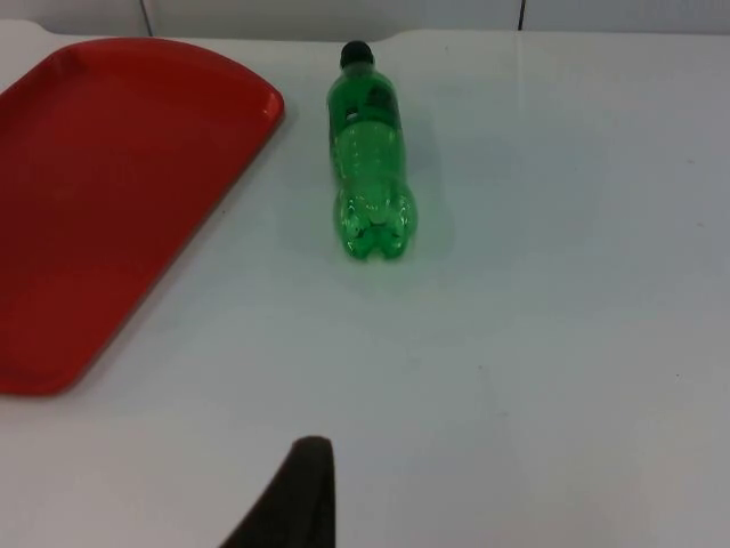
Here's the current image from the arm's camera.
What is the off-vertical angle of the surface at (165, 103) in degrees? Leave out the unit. 89
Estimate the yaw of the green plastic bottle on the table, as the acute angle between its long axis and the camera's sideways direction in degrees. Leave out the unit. 86
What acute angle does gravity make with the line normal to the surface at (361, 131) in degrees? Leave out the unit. 12
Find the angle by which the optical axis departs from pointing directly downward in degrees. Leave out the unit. 42
